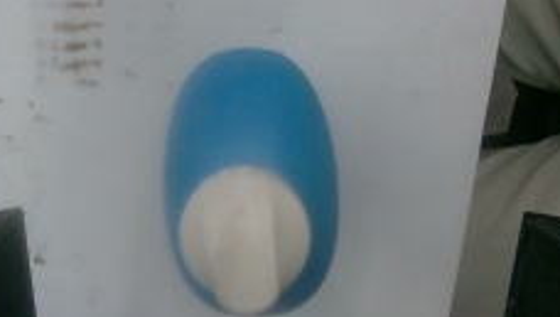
Estimate the distance from the camera to the spot at x=50, y=195.
=> 0.318 metres
Which of these two is further from the camera: the spot at x=273, y=239, the spot at x=408, y=57?
=> The spot at x=408, y=57
Range to the spot at x=504, y=114?
=> 0.594 metres
camera to the spot at x=121, y=261 distance pls
=> 0.324 metres
I need the actual distance from the spot at x=50, y=195 to the spot at x=482, y=114, not the on-screen one.
=> 0.259 metres
Roughly how far is the spot at x=273, y=239 from the spot at x=217, y=310 in the actual scene?
=> 0.220 metres
depth from camera for the spot at x=482, y=114
=> 0.316 metres
Find the depth of the spot at x=217, y=310.
=> 0.328 metres
